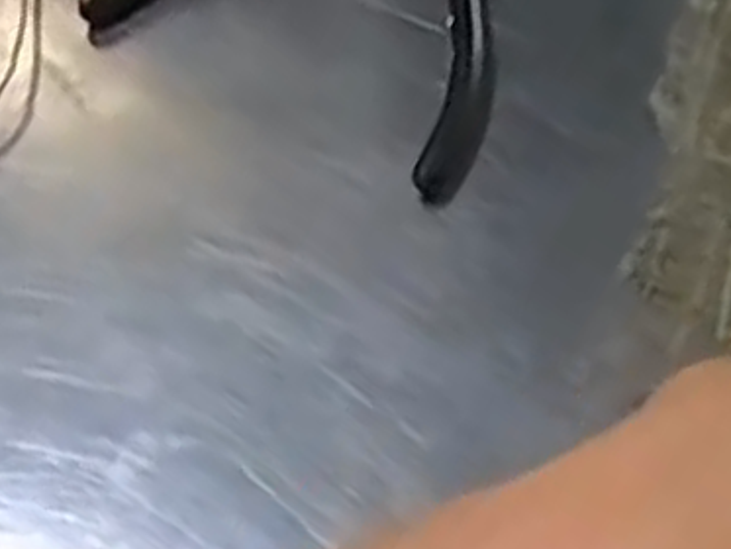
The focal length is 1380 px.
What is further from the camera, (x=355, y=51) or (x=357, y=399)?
(x=355, y=51)

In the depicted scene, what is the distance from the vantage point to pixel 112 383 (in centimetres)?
36.2

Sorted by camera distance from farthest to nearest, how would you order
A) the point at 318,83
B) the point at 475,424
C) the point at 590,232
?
the point at 318,83 > the point at 590,232 > the point at 475,424

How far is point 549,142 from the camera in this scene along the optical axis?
40.7cm

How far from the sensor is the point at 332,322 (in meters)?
0.372

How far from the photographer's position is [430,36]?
43.2 centimetres

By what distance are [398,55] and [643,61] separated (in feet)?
0.245

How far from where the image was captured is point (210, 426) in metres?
0.354

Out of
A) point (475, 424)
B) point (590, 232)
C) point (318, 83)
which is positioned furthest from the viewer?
point (318, 83)

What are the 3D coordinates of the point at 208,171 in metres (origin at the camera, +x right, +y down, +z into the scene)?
(-0.046, -0.030, 0.404)

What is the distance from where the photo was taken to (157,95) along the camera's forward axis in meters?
0.421

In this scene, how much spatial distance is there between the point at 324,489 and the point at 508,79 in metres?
0.151

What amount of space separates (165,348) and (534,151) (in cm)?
12.1

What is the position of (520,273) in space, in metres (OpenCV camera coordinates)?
(0.042, 0.000, 0.375)

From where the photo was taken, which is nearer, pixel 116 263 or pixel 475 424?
pixel 475 424

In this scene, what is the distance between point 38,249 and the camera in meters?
0.391

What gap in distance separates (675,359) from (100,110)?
0.609 feet

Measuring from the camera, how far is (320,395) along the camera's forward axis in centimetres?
35.9

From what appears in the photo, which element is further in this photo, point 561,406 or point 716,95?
point 716,95

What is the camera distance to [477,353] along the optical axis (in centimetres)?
36.2

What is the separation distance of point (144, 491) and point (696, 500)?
0.166 m

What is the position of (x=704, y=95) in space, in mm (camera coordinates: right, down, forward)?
(102, -54, 419)

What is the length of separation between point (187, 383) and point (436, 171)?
3.74 inches
